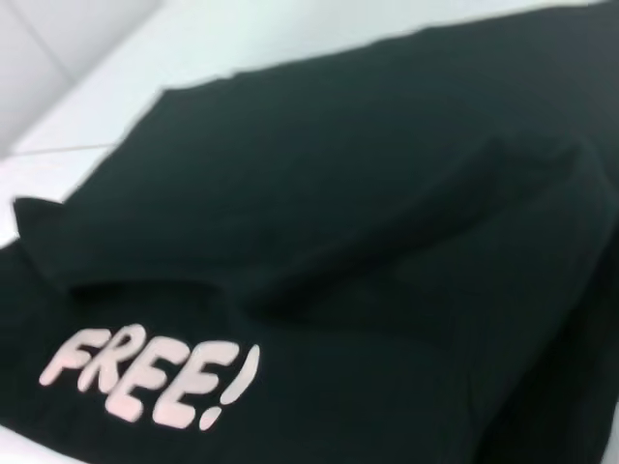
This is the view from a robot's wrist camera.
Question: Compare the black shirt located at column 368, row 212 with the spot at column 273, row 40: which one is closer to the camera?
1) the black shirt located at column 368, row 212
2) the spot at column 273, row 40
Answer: 1

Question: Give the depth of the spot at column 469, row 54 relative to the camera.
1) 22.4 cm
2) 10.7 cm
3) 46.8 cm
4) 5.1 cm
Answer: 3

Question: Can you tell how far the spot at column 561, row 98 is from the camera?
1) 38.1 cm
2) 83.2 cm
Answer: 1

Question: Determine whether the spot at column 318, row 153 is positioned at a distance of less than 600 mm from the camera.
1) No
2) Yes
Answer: 2

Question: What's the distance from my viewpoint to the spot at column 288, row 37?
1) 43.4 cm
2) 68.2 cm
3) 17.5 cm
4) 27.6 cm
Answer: 2

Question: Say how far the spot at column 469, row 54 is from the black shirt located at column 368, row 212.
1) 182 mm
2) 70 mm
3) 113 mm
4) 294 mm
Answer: 1

